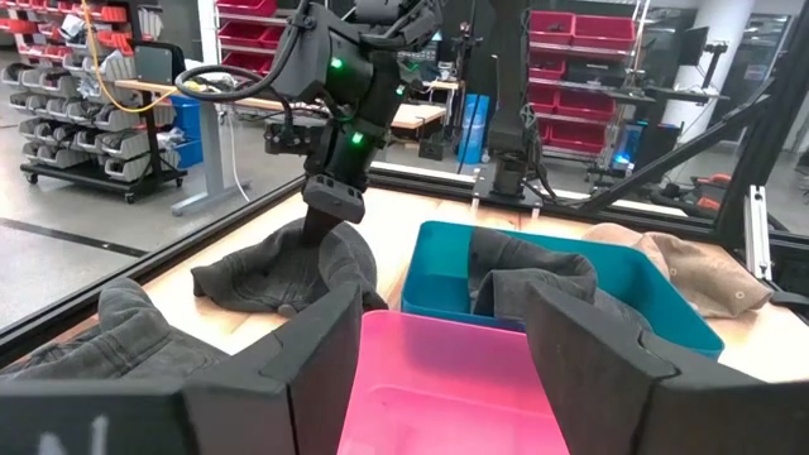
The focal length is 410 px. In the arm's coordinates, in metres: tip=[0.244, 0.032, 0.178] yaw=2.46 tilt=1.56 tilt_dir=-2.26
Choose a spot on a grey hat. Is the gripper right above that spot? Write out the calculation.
Grey hat: at (271, 278)
Going straight down, the gripper lands: below the picture
Offset right in the picture ~ -0.137 m
Offset up in the picture ~ 0.292 m
Picture right, in the arm's axes = (cos(yaw), sin(yaw)) = (cos(2.46), sin(2.46)) = (-0.777, 0.630)
Picture up, in the arm's axes = (-sin(yaw), cos(yaw)) = (-0.630, -0.777)
Move = offset right * picture right + offset up * picture up = -0.137 * (-0.777, 0.630) + 0.292 * (-0.630, -0.777) = (-0.078, -0.313) m
Goal = tip + move = (0.244, 0.032) + (-0.078, -0.313) = (0.166, -0.281) m
Distance to move = sqrt((-0.078)**2 + (-0.313)**2) = 0.323 m
Lined up (within 0.02 m)? 0.323 >= 0.02, so no
